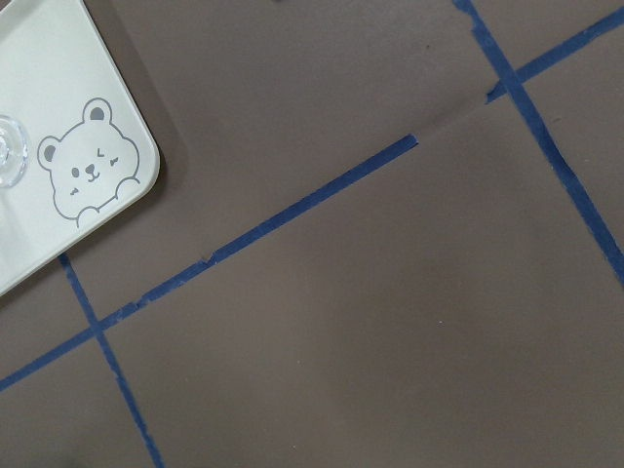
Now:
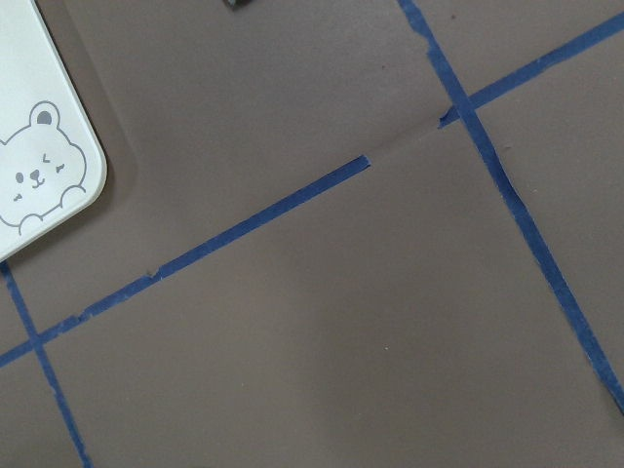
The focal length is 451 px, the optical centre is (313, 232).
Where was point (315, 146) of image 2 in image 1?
[362, 128]
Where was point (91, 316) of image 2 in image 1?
[148, 302]
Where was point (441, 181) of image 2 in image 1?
[490, 156]
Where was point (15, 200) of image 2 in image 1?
[71, 194]
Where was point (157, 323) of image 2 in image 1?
[213, 306]
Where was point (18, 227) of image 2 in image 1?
[75, 220]
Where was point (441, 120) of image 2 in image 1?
[488, 95]
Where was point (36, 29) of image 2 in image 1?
[86, 29]
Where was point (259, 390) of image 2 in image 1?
[315, 367]
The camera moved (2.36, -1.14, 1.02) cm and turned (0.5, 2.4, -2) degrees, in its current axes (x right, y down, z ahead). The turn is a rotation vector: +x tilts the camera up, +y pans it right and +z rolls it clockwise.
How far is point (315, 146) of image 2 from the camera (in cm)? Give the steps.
Match in image 1: (362, 128)
Lens distortion: small
Corrected for the turn = (362, 128) rotated by (-0.5, -2.4, 2) degrees = (346, 134)
Shift in x = 346 − 315 = 31 px
Pixels from centre = 346 − 313 = 33 px
Depth = (focal length × move right − pixels from centre × move ahead) / shift = (451 × 2.36 − 33 × 1.02) / 31 = (1064.36 − 33.66) / 31 = 1030.7 / 31 = 33.2 cm
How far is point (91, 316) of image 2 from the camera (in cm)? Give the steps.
Match in image 1: (148, 302)
Lens distortion: small
Corrected for the turn = (148, 302) rotated by (-0.5, -2.4, 2) degrees = (124, 301)
Shift in x = 124 − 91 = 33 px
Pixels from centre = 124 − 313 = -189 px
Depth = (focal length × move right − pixels from centre × move ahead) / shift = (451 × 2.36 − (-189) × 1.02) / 33 = (1064.36 − (-192.78)) / 33 = 1257.14 / 33 = 38.1 cm
